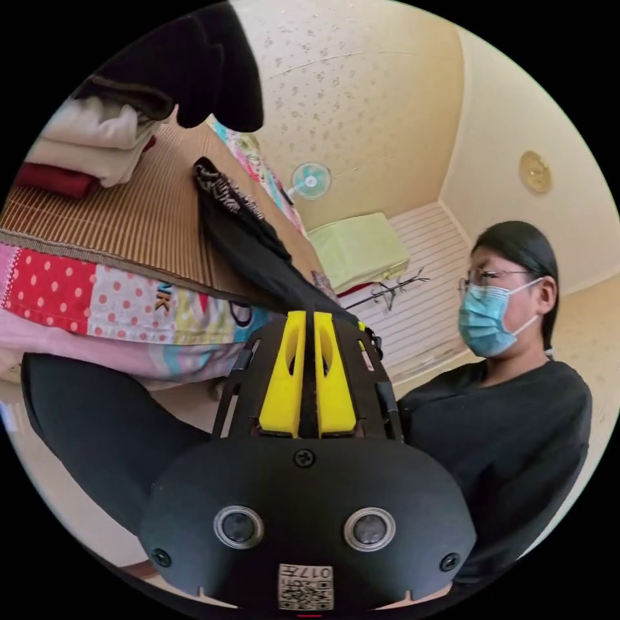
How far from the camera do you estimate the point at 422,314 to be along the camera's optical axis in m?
2.33

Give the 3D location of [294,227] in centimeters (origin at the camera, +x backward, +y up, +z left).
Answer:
(-117.8, 62.3, 12.3)

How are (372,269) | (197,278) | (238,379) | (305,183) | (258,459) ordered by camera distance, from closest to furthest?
(258,459) → (238,379) → (197,278) → (305,183) → (372,269)

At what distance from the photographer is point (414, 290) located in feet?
7.79

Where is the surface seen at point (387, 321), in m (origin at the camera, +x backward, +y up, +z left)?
(-2.459, -0.074, -1.067)

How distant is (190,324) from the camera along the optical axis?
20.5 centimetres

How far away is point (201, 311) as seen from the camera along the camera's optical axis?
223 millimetres

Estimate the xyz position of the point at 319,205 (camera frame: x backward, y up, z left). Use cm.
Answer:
(-193.8, 132.7, -8.2)

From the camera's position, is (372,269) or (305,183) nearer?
(305,183)

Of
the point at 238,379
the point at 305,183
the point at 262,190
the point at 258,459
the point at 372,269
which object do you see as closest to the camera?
the point at 258,459

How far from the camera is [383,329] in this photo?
8.108ft

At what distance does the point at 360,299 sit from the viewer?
8.276 feet

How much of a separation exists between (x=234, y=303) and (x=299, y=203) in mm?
1977

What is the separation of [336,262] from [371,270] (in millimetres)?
442

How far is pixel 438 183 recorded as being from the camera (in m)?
1.93

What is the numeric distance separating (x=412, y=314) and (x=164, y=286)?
271.0 centimetres

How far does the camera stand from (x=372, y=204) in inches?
84.16

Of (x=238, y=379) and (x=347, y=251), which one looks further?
(x=347, y=251)

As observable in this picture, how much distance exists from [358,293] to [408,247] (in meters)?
1.10

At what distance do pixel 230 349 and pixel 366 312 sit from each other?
2.43 meters

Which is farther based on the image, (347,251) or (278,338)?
(347,251)

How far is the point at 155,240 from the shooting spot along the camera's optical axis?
0.16 meters

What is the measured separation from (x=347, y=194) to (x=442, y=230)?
177.4 centimetres
